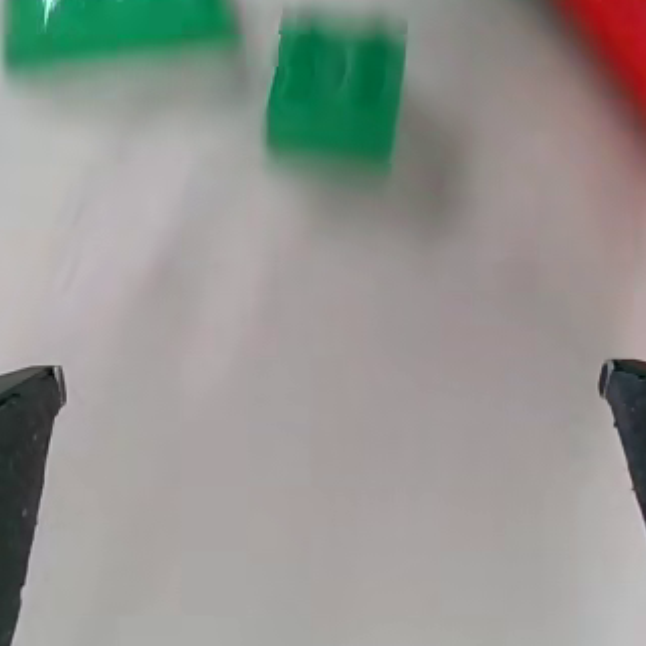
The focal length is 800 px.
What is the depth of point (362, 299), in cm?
19.7
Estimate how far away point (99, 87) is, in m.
0.23
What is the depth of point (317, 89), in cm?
19.0
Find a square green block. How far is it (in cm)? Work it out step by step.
Position in the image: (340, 73)
Edges: (326, 154), (347, 20)
Size in pixels = sqrt((347 - 326)**2 + (154 - 20)**2) = 136 px
Actual size ~ 3.5 cm
Depth = focal length * actual size / size in pixels = 800 * 3.5 / 136 = 20.6 cm
